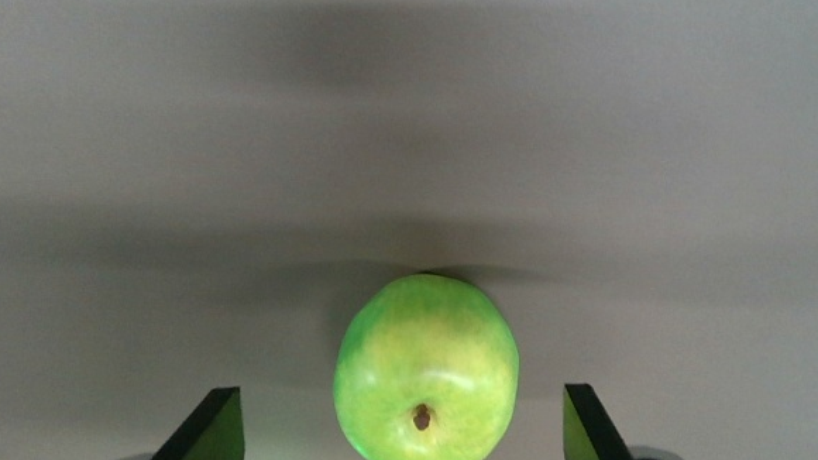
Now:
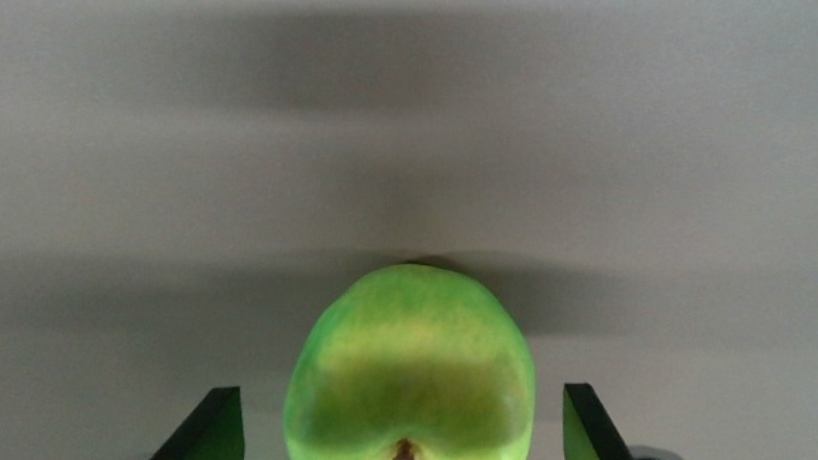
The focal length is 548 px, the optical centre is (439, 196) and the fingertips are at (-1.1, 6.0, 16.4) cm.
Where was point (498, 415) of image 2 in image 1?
[492, 387]
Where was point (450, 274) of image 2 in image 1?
[458, 283]
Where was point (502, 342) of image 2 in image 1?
[496, 335]
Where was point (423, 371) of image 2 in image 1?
[439, 355]
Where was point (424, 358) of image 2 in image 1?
[440, 345]
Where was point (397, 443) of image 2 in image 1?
[417, 406]
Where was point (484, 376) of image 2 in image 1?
[482, 359]
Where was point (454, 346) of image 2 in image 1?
[462, 337]
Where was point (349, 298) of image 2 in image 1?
[382, 299]
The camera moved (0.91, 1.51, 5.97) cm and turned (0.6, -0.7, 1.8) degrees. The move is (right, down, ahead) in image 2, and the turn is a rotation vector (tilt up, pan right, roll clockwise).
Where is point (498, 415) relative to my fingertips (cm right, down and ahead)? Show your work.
Same point in image 1: (492, 387)
Lens distortion: small
With the camera's turn undone = (492, 387) rotated by (-0.6, 0.7, -1.8) degrees = (505, 392)
Parallax in y = 392 - 415 = -23 px
Pixels from centre = 392 - 196 = 196 px
Depth = (focal length * move down - pixels from centre * move ahead) / parallax = (548 * 1.51 - 196 * 5.97) / (-23) = (827.48 - 1170.12) / (-23) = -342.64 / (-23) = 14.9 cm
Right of the camera = (x - centre x) * depth / focal length = (498 - 439) * 14.9 / 548 = 1.6 cm
Down from the camera = (y - centre y) * depth / focal length = (415 - 196) * 14.9 / 548 = 6.0 cm
From the fingertips = (right, down, depth) - fingertips = (1.6, 6.0, 14.9) - (-1.1, 6.0, 16.4) = (2.7, 0.0, -1.5) cm
Between the fingers? maybe
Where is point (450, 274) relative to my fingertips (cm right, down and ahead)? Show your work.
Same point in image 1: (458, 283)
Lens distortion: small
With the camera's turn undone = (458, 283) rotated by (-0.6, 0.7, -1.8) degrees = (468, 288)
Parallax in x = 468 - 450 = 18 px
Pixels from centre = 468 - 439 = 29 px
Depth = (focal length * move right - pixels from centre * move ahead) / parallax = (548 * 0.91 - 29 * 5.97) / 18 = (498.68 - 173.13) / 18 = 325.55 / 18 = 18.1 cm
Right of the camera = (x - centre x) * depth / focal length = (450 - 439) * 18.1 / 548 = 0.4 cm
Down from the camera = (y - centre y) * depth / focal length = (274 - 196) * 18.1 / 548 = 2.6 cm
From the fingertips = (right, down, depth) - fingertips = (0.4, 2.6, 18.1) - (-1.1, 6.0, 16.4) = (1.5, -3.4, 1.7) cm
Between the fingers? no
